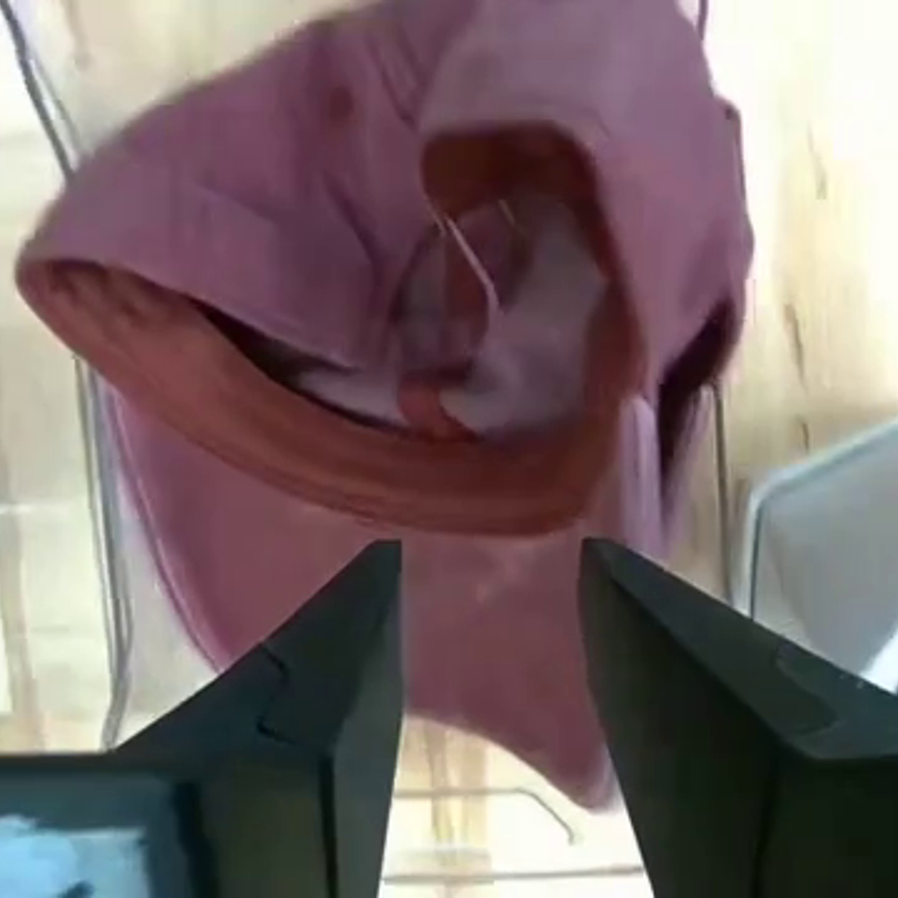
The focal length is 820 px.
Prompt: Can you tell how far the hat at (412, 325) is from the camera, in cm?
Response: 24 cm.

